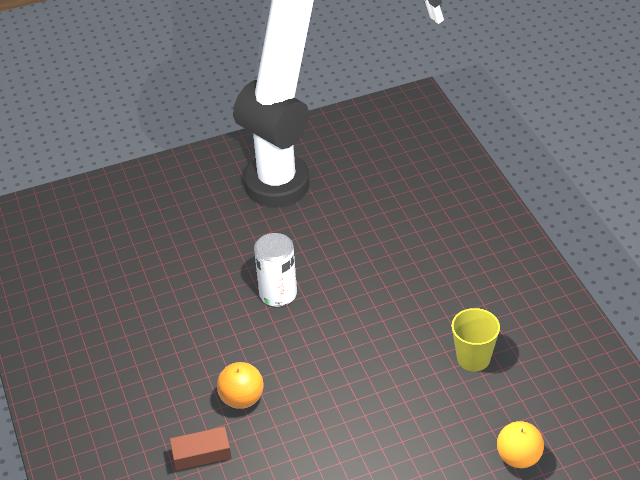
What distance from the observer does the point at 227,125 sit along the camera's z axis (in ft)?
12.16

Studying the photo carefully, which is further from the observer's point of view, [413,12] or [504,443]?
[413,12]

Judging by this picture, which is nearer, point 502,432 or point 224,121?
point 502,432

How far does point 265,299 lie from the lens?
222.5 centimetres

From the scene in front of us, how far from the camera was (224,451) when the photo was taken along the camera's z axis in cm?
199.6

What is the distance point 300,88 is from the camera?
3811mm

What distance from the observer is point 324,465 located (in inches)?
78.60

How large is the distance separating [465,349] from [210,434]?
427 mm

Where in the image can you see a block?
(200, 448)

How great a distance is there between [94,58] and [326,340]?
6.724 feet

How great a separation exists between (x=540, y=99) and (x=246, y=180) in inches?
61.17

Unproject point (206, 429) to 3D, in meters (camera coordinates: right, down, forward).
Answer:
(-0.181, 0.302, 2.055)

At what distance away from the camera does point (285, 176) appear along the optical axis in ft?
7.84

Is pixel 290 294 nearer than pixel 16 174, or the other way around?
pixel 290 294

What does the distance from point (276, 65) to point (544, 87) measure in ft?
5.57

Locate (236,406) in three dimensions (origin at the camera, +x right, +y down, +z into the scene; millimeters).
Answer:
(-133, 265, 2052)

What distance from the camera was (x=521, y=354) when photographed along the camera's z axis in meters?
2.13

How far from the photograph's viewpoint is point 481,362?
2094 millimetres
